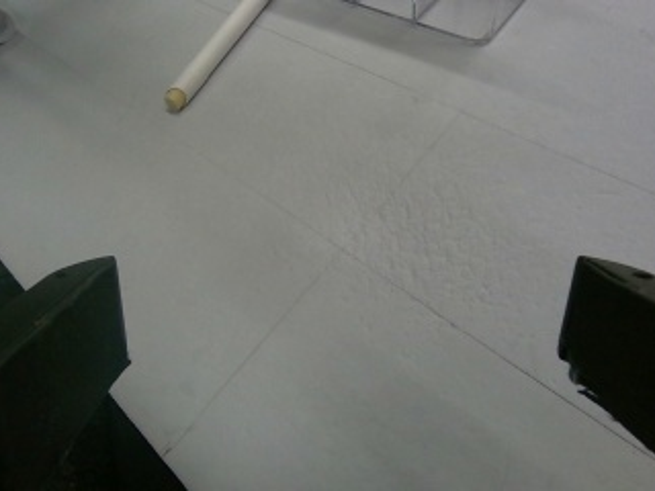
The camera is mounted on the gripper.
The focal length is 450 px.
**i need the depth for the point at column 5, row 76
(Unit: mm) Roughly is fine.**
294

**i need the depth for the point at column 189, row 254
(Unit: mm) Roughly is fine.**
205

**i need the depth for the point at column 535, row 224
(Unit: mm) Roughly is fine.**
188

